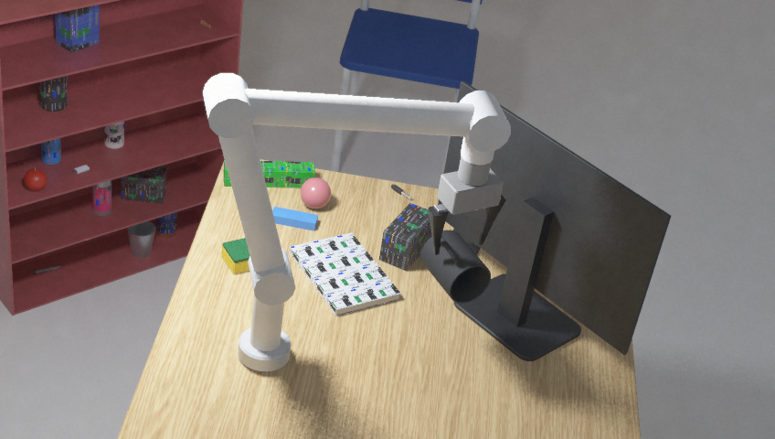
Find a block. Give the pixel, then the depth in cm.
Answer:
(295,219), 265.7 cm

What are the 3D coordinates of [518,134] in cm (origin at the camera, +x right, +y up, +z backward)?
(24.3, 15.6, -234.6)

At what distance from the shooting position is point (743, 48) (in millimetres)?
5624

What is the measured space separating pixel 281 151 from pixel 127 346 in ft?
3.742

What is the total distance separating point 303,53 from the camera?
16.621 feet

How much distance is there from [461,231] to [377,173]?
190.0 centimetres

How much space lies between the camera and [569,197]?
7.534ft

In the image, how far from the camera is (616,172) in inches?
182.94

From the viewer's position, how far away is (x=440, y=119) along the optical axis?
2.072 m

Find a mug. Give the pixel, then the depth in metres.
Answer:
(456, 267), 2.249 metres

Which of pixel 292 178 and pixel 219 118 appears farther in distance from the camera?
pixel 292 178

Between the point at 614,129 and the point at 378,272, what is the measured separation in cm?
255.0

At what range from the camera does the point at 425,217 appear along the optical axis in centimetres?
262.7

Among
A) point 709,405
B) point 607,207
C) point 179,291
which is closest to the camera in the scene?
point 607,207

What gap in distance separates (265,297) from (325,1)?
3.436 meters

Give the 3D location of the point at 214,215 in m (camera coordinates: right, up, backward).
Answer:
(-0.364, 0.009, -2.663)

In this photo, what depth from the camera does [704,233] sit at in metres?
4.397

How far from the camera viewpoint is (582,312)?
93.13 inches

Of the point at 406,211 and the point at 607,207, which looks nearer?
the point at 607,207
